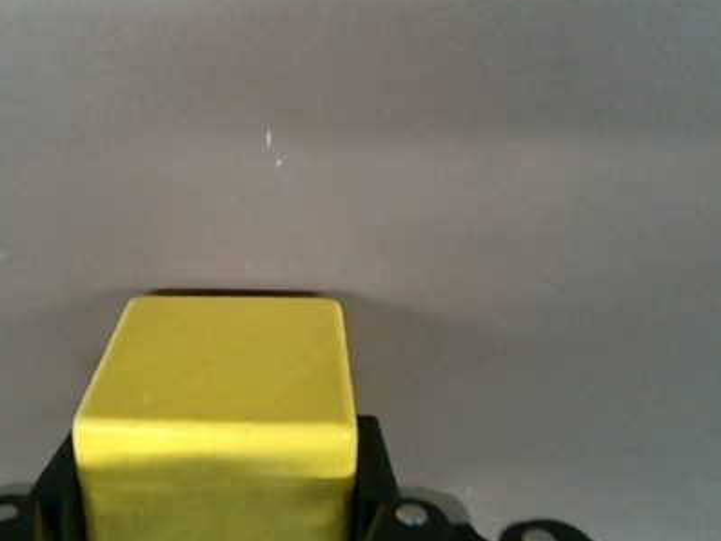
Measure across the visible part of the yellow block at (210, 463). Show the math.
True size ≈ 4.8 cm
Opposite edges: (79, 463), (355, 463)
Size in pixels = 355 - 79 = 276 px
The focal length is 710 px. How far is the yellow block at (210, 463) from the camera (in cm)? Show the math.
Distance = focal length · true size / size in pixels = 710 · 4.8 / 276 = 12.3 cm
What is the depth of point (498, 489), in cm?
18.8
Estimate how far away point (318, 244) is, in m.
0.165
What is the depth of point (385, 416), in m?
0.181
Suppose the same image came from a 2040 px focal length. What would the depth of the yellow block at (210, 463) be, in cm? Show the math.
Distance = focal length · true size / size in pixels = 2040 · 4.8 / 276 = 35.5 cm
